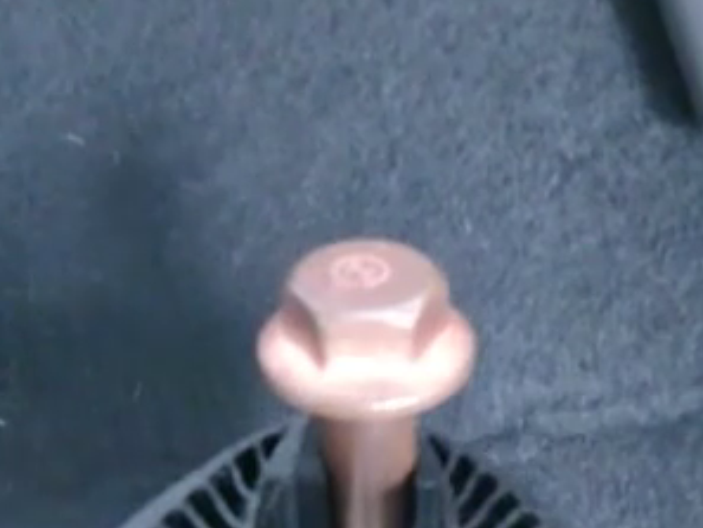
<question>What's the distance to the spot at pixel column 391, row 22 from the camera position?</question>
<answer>around 17.4 cm</answer>
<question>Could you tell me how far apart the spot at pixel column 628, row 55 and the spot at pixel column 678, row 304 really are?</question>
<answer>around 4.0 cm</answer>
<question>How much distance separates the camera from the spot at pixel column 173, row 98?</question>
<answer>around 17.7 cm</answer>
